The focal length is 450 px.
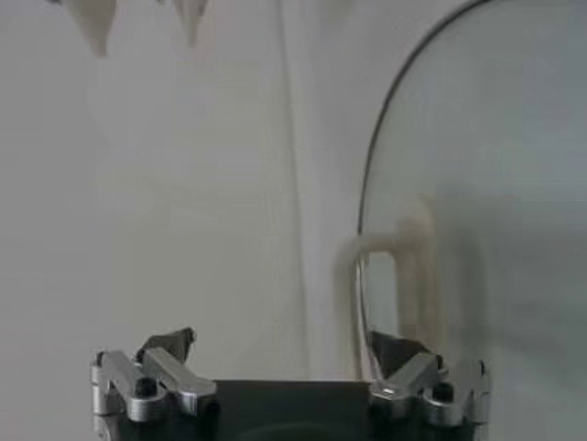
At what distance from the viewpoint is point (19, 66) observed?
523 mm

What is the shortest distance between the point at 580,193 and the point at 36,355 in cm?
58.1

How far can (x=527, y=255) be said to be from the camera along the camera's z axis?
0.203 m

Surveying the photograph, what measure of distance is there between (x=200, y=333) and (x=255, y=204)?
0.583 ft

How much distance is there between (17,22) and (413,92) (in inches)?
19.67

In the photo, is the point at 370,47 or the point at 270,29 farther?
the point at 270,29

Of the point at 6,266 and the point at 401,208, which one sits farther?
the point at 6,266

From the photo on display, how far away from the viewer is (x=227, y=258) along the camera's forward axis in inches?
22.43

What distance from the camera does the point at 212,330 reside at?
56.7 centimetres

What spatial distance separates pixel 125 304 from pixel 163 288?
0.051 metres

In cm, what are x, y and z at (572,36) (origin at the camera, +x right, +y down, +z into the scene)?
(10.2, -6.7, 17.1)

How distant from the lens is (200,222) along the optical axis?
22.16 inches

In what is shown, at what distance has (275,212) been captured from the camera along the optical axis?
580 millimetres

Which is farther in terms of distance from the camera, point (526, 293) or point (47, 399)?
point (47, 399)

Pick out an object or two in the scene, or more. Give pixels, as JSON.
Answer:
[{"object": "handle", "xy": [404, 292]}]

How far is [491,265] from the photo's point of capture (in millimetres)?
226

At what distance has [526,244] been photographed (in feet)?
0.667

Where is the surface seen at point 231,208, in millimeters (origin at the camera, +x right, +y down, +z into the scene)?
(-79, -15, 570)
